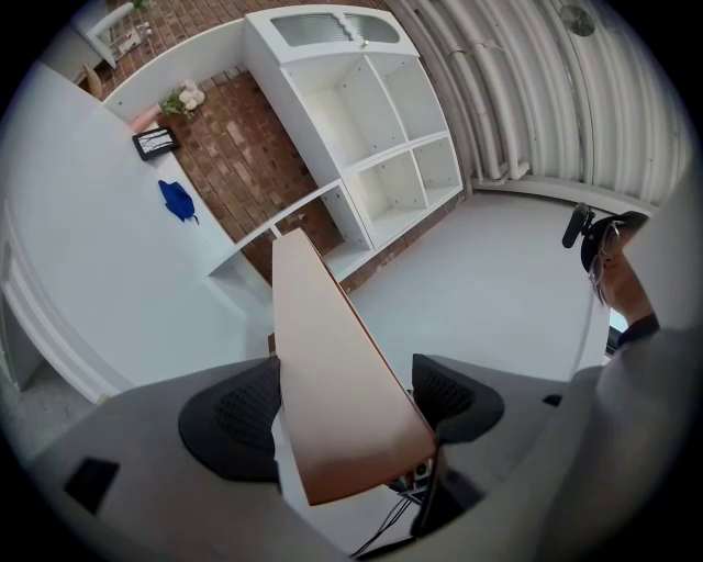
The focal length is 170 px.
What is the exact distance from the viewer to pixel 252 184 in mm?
576

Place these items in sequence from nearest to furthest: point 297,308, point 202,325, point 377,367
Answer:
point 377,367
point 297,308
point 202,325

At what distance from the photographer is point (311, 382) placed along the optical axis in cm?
7.3

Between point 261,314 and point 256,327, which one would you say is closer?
point 256,327

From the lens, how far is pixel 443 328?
0.58 m

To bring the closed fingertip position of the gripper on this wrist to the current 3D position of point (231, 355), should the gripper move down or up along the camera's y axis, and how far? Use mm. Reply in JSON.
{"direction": "down", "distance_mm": 119}

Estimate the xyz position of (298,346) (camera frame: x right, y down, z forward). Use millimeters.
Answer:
(-30, 40, 91)

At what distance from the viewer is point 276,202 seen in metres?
0.65

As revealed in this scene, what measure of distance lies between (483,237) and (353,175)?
86.7 centimetres

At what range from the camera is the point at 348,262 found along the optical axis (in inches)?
23.05

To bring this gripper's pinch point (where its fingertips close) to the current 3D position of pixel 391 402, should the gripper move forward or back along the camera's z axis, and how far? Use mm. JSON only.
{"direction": "back", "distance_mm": 50}

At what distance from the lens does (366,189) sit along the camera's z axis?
732 millimetres

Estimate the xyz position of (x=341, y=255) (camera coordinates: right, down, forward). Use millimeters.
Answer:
(-37, -94, 666)

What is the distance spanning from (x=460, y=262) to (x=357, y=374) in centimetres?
91.6

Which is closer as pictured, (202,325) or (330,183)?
(202,325)

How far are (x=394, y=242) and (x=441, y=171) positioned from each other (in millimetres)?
483

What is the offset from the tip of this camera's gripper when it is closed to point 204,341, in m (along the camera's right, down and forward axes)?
(-0.300, 0.075, 0.148)

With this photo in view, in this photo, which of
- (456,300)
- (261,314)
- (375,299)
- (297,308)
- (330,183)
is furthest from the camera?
(375,299)

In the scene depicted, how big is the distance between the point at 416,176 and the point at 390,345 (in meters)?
0.69

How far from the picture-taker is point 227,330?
0.35 metres

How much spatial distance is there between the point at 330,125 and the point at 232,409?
0.87 m

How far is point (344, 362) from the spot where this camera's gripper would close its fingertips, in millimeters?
35

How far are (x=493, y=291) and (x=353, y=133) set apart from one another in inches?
36.63

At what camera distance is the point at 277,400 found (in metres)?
0.07

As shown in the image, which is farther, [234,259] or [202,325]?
[234,259]

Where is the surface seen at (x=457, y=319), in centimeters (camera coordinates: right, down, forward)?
(42.1, 16.4, 57.6)

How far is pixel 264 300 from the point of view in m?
0.65
